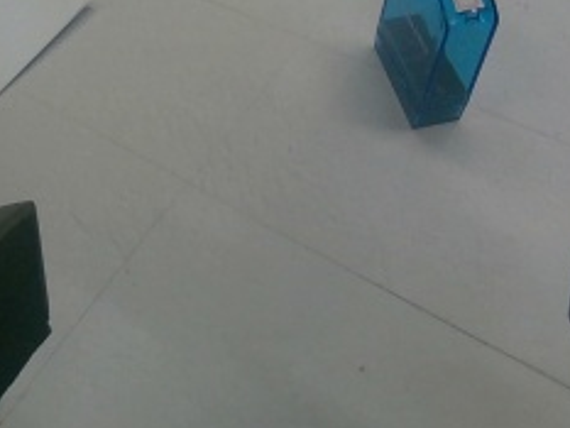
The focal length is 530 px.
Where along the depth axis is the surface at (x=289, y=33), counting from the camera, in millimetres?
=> around 246 mm
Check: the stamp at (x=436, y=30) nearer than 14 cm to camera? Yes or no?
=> no
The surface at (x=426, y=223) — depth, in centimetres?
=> around 20 cm
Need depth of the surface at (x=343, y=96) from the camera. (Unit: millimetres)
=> around 228 mm
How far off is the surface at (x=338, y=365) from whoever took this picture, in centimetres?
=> around 18 cm
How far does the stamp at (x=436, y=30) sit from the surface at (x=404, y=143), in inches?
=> around 2 in
